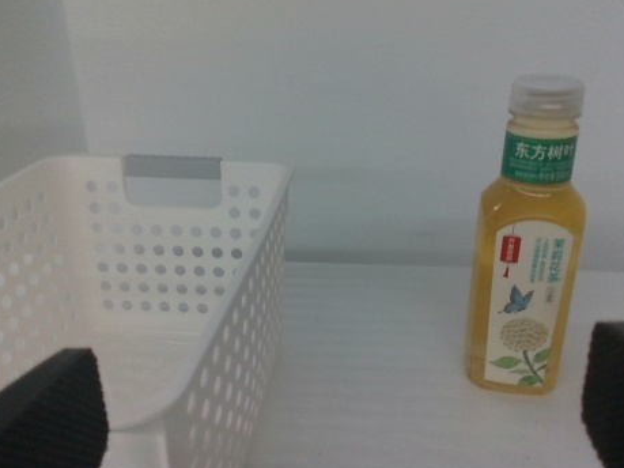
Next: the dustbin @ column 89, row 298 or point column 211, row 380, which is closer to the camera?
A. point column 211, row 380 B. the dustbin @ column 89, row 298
A. point column 211, row 380
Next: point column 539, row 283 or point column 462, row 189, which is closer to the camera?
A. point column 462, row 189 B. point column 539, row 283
B. point column 539, row 283
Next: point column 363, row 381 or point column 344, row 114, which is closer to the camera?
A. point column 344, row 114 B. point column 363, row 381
B. point column 363, row 381
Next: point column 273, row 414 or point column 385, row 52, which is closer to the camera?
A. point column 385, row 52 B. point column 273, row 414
B. point column 273, row 414
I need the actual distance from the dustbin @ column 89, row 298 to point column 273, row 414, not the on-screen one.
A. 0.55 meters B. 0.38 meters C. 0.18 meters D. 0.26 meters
C. 0.18 meters
